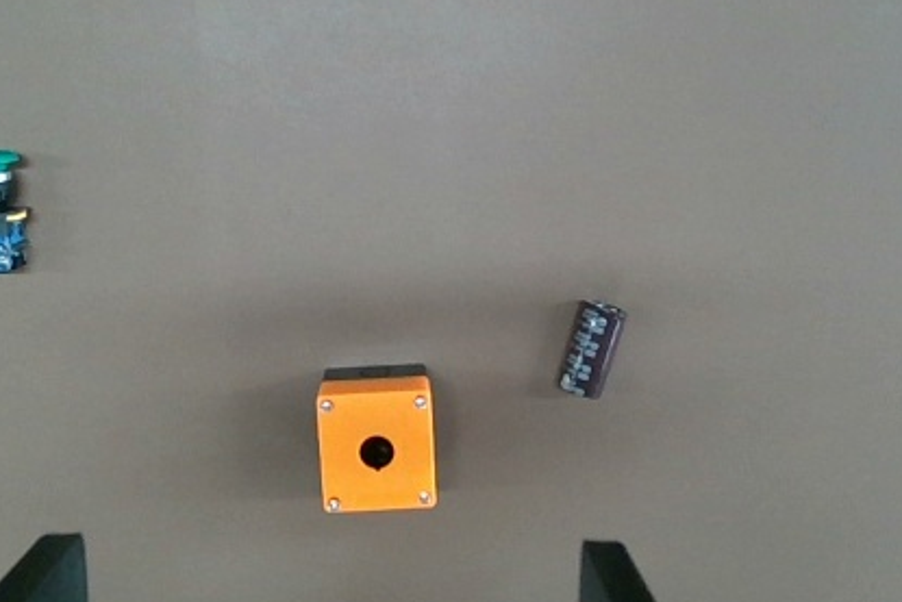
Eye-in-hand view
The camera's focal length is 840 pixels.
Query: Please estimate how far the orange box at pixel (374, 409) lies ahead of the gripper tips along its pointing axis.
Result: ~35.5 cm
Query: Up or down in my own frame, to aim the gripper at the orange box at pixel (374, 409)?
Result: down
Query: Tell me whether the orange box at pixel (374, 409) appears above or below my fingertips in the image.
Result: above
